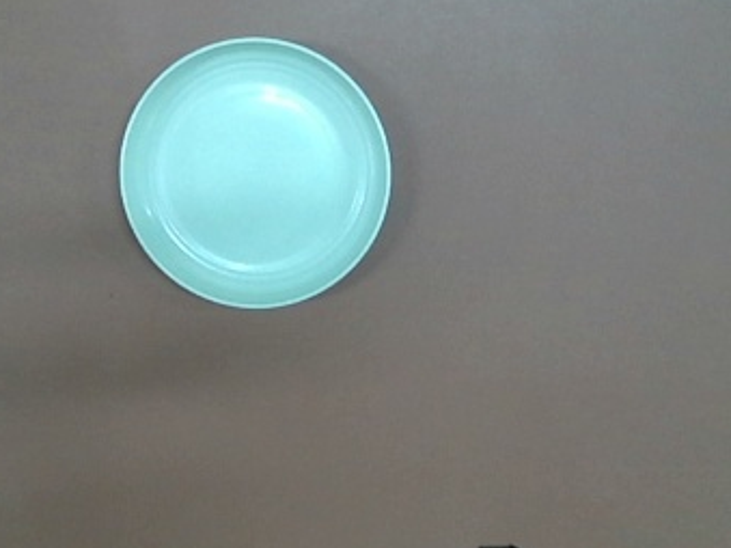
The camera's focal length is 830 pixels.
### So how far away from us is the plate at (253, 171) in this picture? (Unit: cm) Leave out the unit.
61.0

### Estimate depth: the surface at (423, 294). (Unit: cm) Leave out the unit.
65.1

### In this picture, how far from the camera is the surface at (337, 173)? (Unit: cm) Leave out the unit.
61.4

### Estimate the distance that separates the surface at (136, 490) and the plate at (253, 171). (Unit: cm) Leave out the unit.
28.4

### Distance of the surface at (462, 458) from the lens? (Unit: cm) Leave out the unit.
68.5

